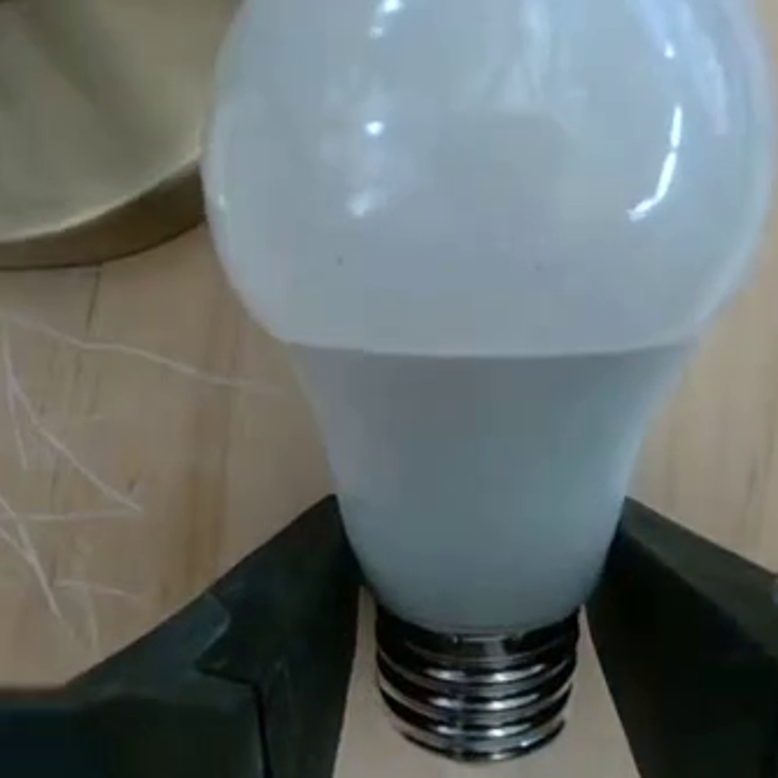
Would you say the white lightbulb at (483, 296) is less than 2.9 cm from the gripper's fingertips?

No

